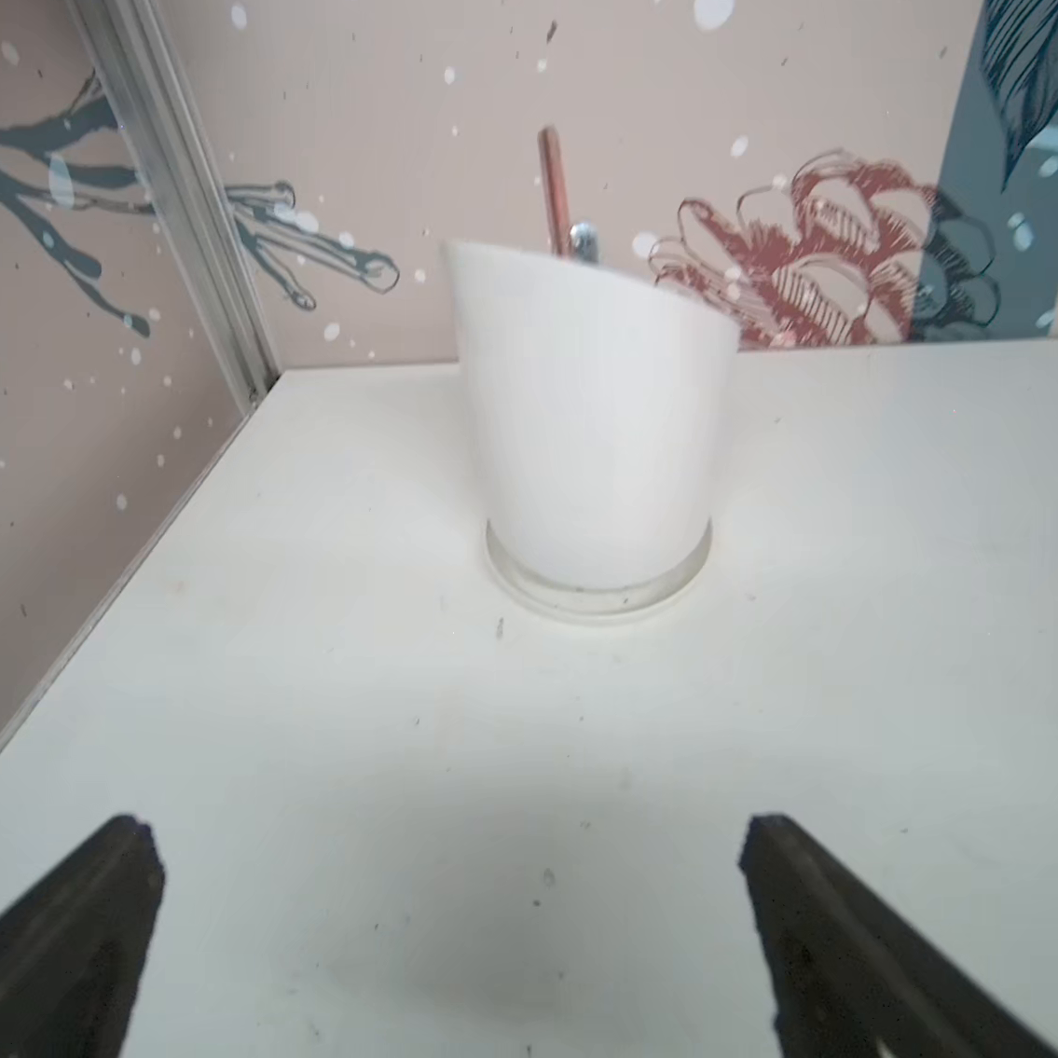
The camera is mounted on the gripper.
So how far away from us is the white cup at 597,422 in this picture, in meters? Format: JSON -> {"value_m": 0.225}
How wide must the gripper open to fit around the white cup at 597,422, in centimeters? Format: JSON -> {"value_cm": 9.7}
